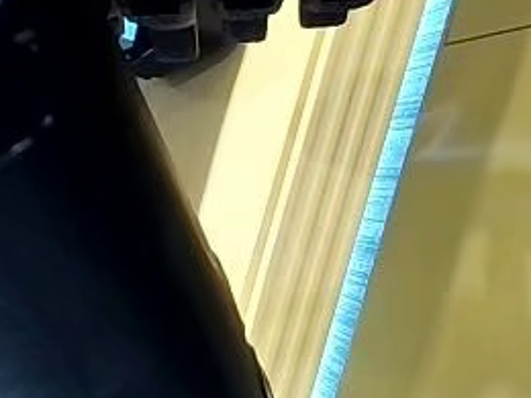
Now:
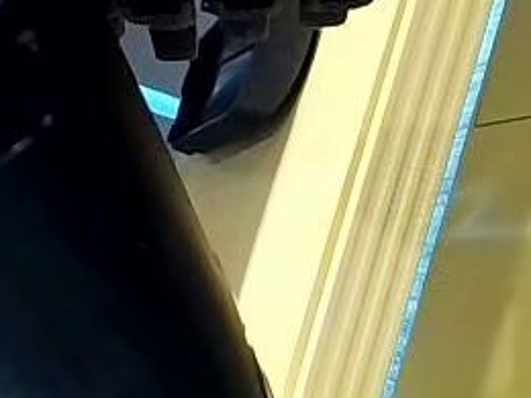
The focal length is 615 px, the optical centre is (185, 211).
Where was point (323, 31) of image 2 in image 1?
out of view
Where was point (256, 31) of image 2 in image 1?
on the gripper
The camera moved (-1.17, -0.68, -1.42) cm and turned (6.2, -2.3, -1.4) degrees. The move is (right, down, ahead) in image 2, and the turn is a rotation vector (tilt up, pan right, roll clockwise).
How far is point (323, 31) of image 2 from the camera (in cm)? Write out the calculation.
Match in image 1: out of view, so can't triangulate
Estimated depth ≈ 38.5 cm
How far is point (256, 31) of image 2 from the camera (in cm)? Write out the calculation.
Match in image 1: it moves with the camera, so can't triangulate
Estimated depth ≈ 12.7 cm
